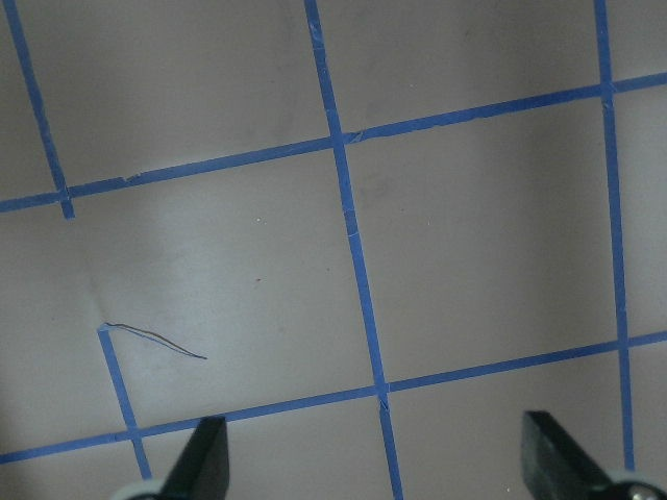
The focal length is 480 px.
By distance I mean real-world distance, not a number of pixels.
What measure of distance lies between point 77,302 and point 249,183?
195 mm

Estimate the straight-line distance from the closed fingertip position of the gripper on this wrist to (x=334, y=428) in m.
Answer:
0.341

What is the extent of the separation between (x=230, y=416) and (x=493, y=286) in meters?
0.282

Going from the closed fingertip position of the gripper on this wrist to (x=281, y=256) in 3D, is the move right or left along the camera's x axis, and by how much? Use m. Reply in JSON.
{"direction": "left", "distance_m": 0.061}

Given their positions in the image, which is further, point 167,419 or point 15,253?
point 167,419

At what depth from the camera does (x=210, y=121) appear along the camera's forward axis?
0.416m

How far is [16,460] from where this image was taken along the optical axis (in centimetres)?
47.9

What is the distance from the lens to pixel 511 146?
427mm

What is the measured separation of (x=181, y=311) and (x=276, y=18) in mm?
271

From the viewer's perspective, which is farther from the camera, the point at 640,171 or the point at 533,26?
the point at 640,171

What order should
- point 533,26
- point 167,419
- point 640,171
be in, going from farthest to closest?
1. point 167,419
2. point 640,171
3. point 533,26

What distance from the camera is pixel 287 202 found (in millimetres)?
432

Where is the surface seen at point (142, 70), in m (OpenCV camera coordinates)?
(-0.162, -0.151, 0.406)

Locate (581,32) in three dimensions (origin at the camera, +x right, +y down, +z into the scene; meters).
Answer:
(0.208, -0.184, 0.409)

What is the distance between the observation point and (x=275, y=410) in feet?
1.556

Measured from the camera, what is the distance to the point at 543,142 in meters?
0.427

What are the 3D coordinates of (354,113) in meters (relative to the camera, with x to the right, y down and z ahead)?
(0.017, -0.118, 0.418)

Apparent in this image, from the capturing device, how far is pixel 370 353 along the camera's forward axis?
1.523ft

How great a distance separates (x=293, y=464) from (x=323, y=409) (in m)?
0.067

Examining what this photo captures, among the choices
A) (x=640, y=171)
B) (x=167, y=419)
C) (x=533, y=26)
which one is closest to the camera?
(x=533, y=26)

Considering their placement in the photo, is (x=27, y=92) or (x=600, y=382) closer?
(x=27, y=92)

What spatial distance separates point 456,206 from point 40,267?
0.381 metres

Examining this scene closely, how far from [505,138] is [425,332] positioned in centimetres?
19.2

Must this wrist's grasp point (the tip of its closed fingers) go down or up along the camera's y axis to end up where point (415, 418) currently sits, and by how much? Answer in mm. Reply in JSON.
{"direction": "down", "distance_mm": 109}

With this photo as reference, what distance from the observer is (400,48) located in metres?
0.408

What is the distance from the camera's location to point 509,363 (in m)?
0.470

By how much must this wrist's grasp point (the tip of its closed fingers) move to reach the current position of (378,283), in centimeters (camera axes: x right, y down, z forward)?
(2.8, -2.6, 29.0)
